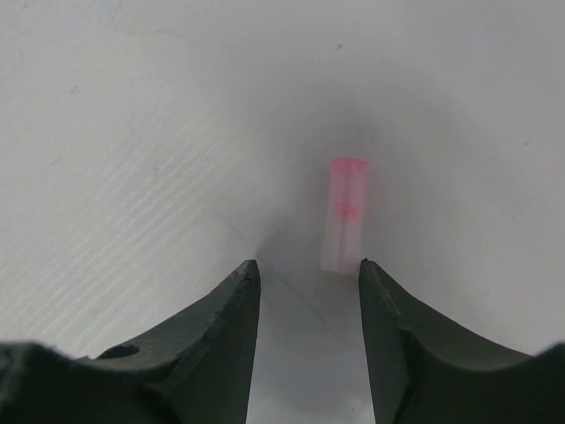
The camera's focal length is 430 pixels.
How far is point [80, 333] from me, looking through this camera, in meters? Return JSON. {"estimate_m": 0.159}
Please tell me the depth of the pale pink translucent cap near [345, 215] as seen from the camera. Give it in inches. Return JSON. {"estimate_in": 6.1}
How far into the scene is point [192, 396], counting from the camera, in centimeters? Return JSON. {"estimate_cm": 6.3}
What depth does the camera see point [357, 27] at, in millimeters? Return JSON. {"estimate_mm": 156}
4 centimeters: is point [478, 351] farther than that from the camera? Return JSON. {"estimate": true}
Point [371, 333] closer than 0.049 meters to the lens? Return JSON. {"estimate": false}
